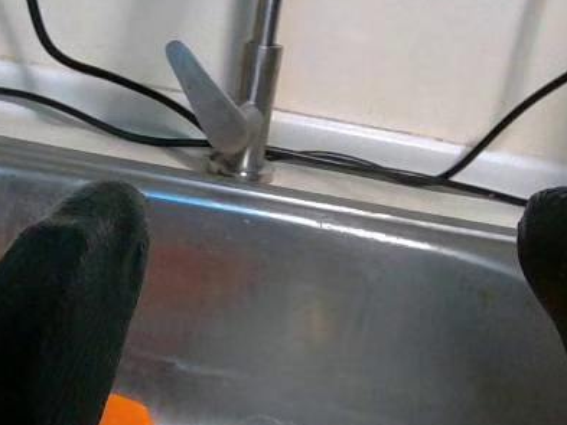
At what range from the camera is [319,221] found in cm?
36.0

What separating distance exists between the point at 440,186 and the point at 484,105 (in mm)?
71

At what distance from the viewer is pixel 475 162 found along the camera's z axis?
0.446m

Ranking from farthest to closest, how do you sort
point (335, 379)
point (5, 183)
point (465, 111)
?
point (465, 111) → point (335, 379) → point (5, 183)

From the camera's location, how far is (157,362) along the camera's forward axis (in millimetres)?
383

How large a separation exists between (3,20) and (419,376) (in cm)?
39.1

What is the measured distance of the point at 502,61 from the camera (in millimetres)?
425

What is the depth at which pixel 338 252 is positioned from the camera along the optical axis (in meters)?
0.359

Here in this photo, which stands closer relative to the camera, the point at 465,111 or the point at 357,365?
the point at 357,365

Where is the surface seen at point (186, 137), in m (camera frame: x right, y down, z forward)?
(-0.073, -0.057, 0.432)

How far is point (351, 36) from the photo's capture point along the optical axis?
42.1cm

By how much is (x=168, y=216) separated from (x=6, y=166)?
101 mm

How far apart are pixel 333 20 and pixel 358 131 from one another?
0.086 meters

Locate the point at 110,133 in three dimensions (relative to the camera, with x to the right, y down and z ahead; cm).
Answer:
(-12.9, -5.9, 42.7)

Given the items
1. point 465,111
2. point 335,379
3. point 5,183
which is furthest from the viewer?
point 465,111

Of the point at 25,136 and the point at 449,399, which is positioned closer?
the point at 449,399

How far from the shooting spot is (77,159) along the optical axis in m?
0.365

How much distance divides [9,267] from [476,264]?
31.7 cm

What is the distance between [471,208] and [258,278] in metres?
0.168

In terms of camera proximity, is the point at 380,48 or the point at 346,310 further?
the point at 380,48

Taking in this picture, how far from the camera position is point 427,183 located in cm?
43.8

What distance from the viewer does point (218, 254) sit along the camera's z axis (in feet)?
1.187

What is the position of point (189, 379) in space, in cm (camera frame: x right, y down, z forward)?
(-6.1, 10.8, 38.7)
